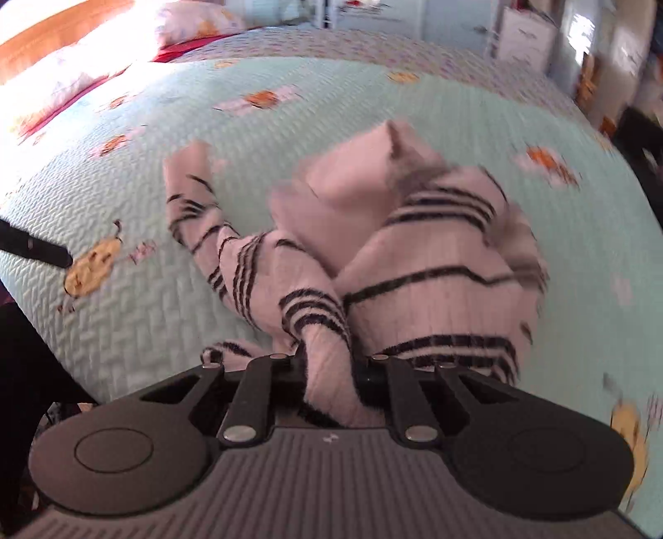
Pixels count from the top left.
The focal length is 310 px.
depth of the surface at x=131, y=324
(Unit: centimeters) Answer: Approximately 23.8 cm.
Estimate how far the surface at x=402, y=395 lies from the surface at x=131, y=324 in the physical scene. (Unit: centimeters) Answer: Best guess: 26.1 cm.
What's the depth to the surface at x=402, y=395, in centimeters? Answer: I'd say 7.5 cm.
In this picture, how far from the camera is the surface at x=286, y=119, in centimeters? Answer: It's roughly 48.7 cm from the lens.
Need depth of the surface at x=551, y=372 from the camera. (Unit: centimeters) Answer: I'd estimate 20.8 cm.
